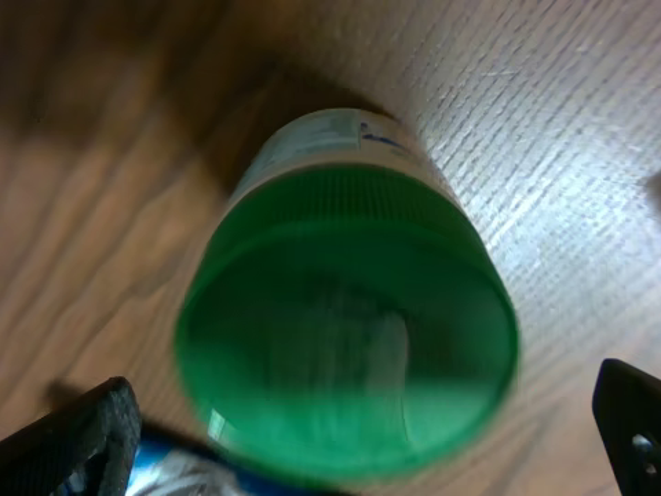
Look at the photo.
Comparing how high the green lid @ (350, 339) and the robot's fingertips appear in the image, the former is higher.
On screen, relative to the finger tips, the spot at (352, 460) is lower.
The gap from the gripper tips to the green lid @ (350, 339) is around 1in.
